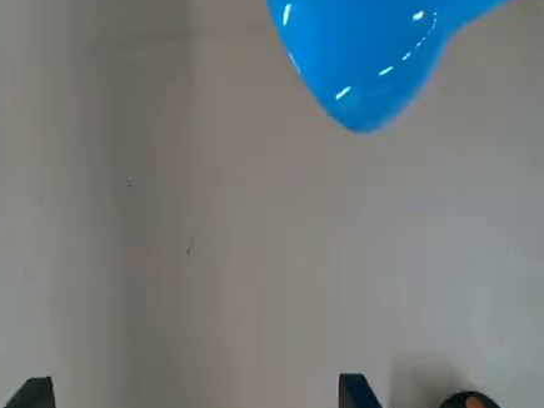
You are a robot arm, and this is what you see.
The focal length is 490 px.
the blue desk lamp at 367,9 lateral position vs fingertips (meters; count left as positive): -0.08
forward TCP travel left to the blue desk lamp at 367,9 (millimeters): 94
